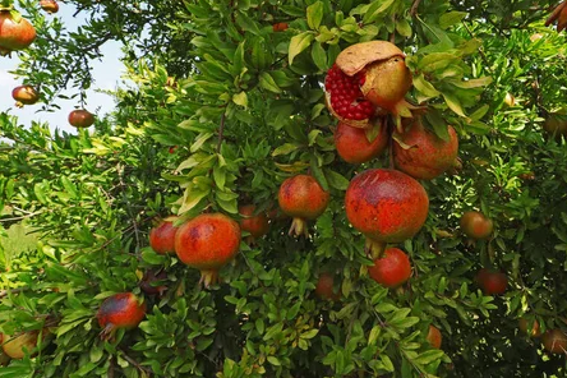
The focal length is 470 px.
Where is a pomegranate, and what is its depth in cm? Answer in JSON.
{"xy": [386, 207], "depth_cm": 50.6}
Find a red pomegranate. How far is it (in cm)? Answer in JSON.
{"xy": [368, 83], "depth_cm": 46.3}
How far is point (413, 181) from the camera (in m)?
0.53
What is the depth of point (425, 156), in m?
0.51
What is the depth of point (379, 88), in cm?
46.3
